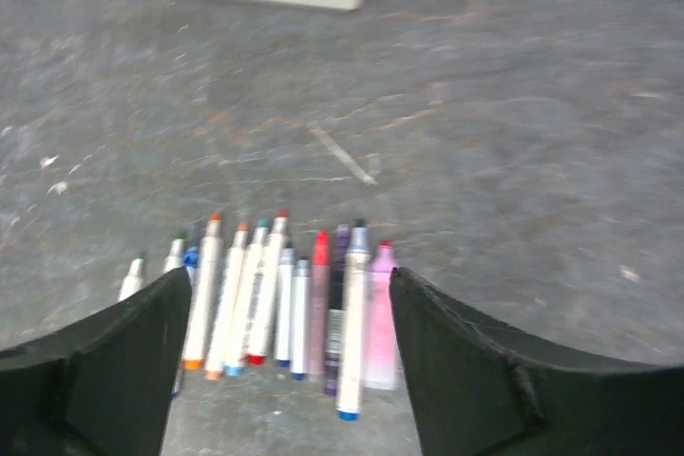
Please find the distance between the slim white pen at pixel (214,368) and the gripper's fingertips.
Approximately 16.6 cm
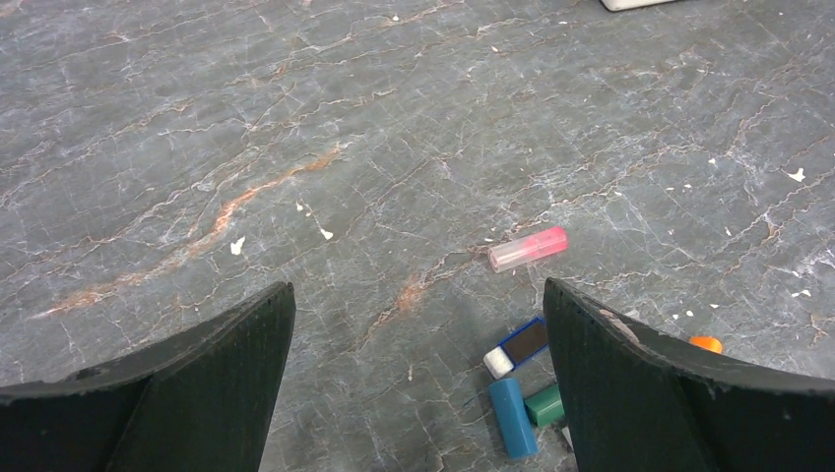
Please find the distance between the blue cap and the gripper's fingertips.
Approximately 6.5 cm
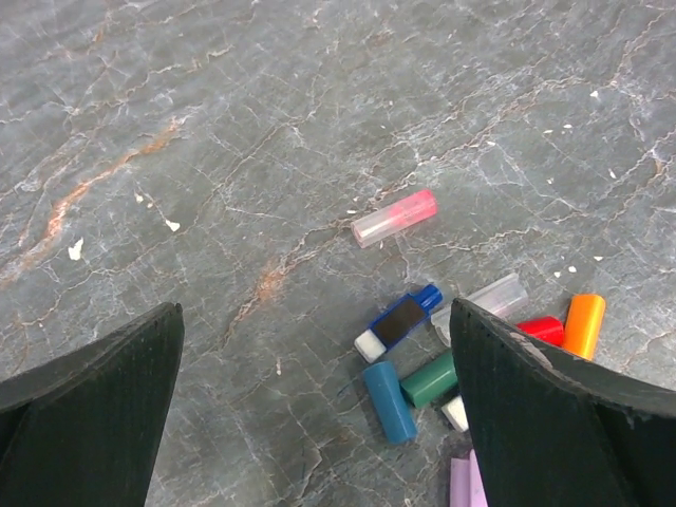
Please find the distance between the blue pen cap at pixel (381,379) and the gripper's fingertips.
Approximately 4.9 cm
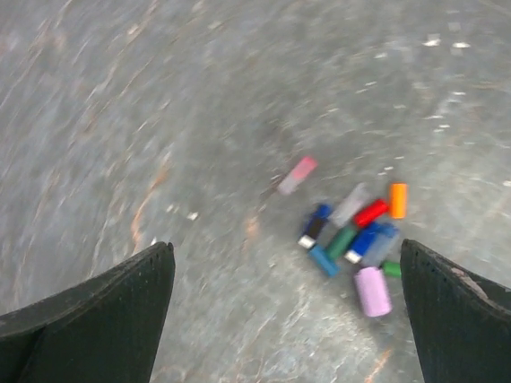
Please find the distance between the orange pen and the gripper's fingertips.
Approximately 21.4 cm
